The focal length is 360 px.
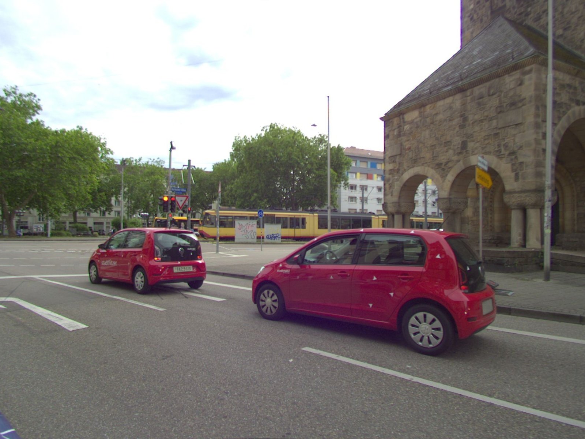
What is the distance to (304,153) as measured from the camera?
212ft

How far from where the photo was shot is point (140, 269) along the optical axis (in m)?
7.69

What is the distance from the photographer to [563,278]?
9676mm

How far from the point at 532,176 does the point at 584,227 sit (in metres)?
5.66

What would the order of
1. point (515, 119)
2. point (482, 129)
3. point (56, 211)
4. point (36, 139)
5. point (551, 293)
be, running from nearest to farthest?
point (551, 293) → point (515, 119) → point (482, 129) → point (36, 139) → point (56, 211)

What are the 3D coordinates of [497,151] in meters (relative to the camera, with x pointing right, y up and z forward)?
(7.14, 2.31, 13.31)

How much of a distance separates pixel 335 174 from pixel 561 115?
4765cm

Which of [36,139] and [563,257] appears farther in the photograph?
[36,139]

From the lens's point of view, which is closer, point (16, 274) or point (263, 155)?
point (16, 274)

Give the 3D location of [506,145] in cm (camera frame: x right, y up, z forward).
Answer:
(725, 247, 1297)

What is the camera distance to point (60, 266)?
13443 millimetres

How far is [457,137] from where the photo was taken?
1468cm

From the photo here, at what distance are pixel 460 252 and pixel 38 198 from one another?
72.8m

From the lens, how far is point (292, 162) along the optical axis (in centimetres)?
6066

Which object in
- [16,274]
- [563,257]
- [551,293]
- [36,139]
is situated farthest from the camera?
[36,139]

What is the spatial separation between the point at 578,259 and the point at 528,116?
4.57 metres

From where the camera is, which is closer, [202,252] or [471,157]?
[202,252]

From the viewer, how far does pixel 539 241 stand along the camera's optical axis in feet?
40.1

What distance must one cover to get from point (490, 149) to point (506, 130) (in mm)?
785

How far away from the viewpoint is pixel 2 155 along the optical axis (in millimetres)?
47259

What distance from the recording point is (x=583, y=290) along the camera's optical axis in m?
8.05

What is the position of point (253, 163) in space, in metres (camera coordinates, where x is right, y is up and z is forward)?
(-6.81, 9.27, 61.71)

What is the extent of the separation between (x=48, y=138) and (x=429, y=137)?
52174 millimetres
